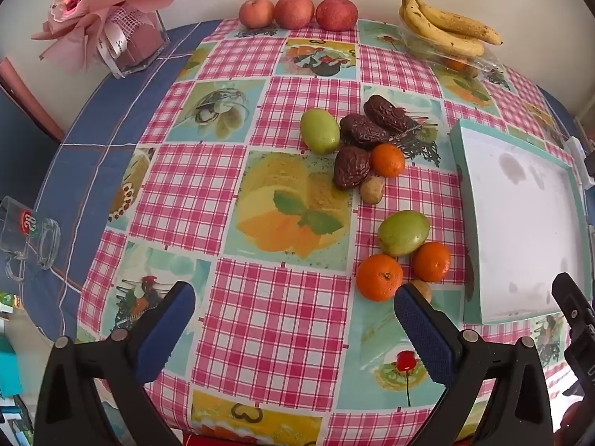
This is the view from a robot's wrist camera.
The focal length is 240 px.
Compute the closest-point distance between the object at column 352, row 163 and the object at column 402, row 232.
4 centimetres.
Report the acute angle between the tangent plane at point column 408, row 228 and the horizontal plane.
3 deg.
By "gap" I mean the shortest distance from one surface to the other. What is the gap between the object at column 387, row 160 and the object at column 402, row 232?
4 centimetres.
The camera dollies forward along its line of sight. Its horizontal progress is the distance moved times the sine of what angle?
18 deg.
